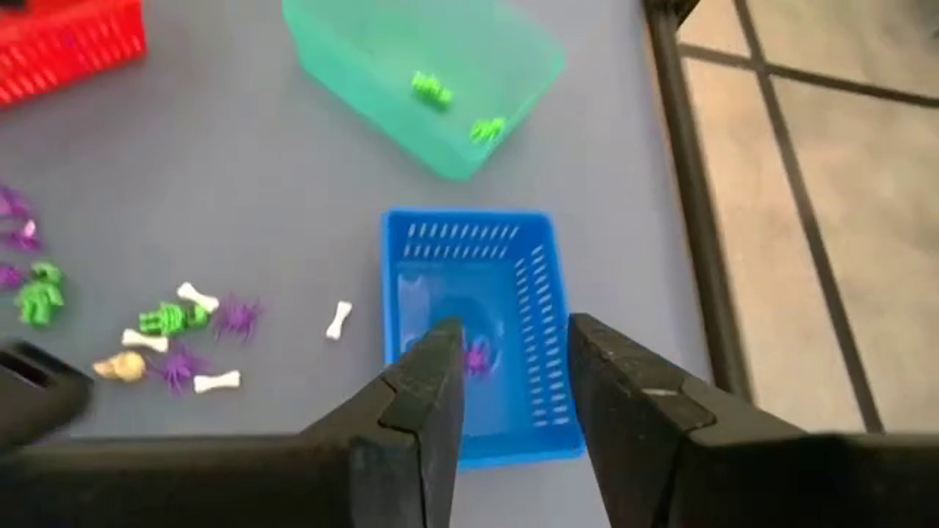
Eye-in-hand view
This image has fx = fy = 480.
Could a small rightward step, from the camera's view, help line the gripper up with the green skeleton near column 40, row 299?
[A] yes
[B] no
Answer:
[B] no
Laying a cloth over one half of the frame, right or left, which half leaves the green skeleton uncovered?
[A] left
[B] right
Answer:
[B] right
